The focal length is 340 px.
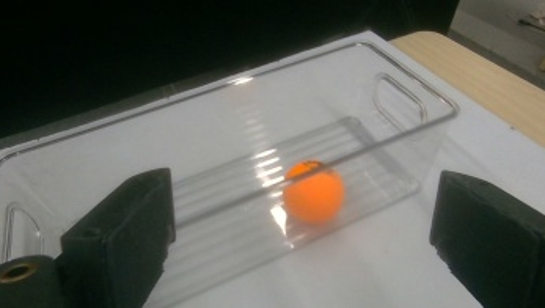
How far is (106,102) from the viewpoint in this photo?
44.99 inches

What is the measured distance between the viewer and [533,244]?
65mm

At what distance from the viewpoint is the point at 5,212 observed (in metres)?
0.180

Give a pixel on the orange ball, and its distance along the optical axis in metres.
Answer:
(314, 192), 0.186 metres

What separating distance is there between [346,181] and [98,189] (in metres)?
0.171

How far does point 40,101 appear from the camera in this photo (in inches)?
40.04

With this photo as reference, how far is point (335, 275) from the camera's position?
20.9cm

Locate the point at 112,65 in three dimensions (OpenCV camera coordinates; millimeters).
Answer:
(-484, -268, 1034)

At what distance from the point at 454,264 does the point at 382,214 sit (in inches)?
5.93

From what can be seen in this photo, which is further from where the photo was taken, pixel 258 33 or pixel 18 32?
pixel 258 33

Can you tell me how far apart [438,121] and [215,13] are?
3.185 feet

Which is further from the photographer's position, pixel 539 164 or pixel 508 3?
pixel 508 3

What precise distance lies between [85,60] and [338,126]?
3.039 ft

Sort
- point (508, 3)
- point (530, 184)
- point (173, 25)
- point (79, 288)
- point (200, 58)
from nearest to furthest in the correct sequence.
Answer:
point (79, 288)
point (530, 184)
point (173, 25)
point (200, 58)
point (508, 3)

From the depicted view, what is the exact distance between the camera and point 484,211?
7.8 cm

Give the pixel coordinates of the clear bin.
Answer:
[410, 99]

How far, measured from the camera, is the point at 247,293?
0.673 ft

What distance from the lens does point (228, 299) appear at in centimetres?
20.3

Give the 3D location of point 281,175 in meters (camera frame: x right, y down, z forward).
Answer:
(0.007, 0.017, 0.265)
